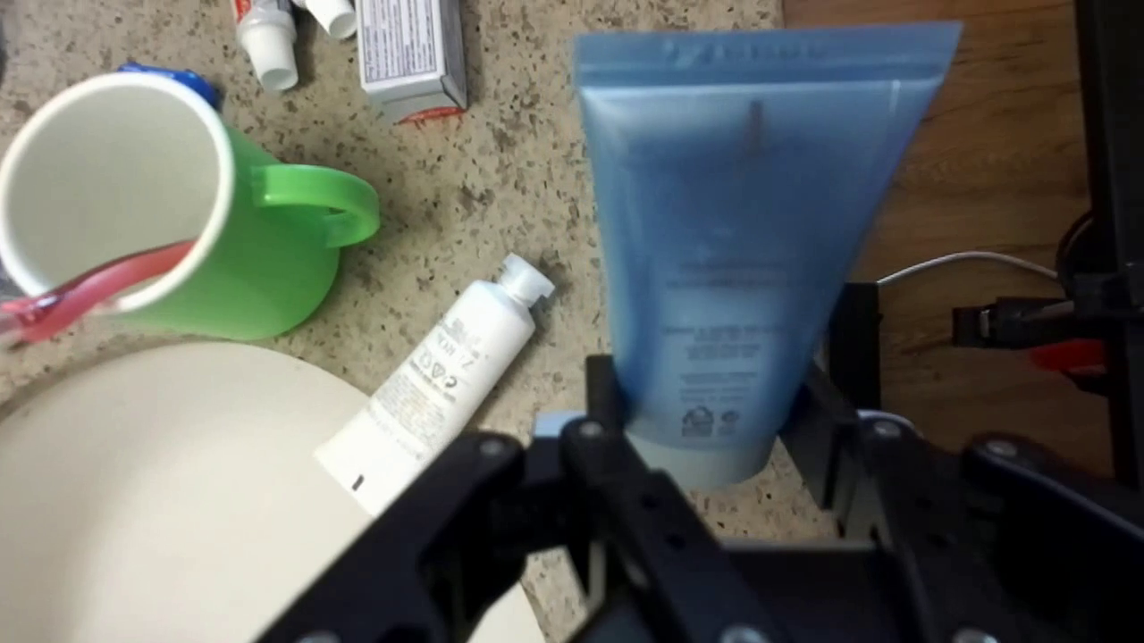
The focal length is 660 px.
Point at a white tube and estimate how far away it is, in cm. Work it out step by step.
Pixel: (438, 385)
Endpoints: (345, 488), (542, 274)
Apparent span = √((542 − 345)² + (488 − 274)²) = 291 px
Physical span ≈ 11.4 cm
Depth = focal length × physical span / apparent span = 660 × 11.4 / 291 = 25.9 cm
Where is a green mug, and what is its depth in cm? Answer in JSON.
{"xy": [286, 260], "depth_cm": 23.4}
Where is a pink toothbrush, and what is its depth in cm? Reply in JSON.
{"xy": [135, 270], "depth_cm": 19.7}
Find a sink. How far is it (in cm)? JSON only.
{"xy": [180, 509], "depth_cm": 27.9}
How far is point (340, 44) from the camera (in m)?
0.300
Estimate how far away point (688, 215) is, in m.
0.103
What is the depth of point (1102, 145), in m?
0.303
